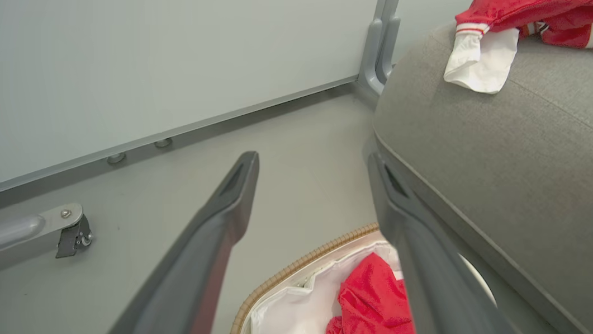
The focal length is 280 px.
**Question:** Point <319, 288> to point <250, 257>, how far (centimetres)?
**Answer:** About 16.0 centimetres

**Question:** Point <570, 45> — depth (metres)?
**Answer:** About 0.335 metres

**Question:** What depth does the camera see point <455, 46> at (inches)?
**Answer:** About 14.5 inches

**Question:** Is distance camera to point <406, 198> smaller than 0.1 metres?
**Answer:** Yes

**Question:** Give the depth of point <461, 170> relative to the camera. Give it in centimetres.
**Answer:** About 40.8 centimetres

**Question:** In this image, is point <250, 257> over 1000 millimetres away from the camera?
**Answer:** No

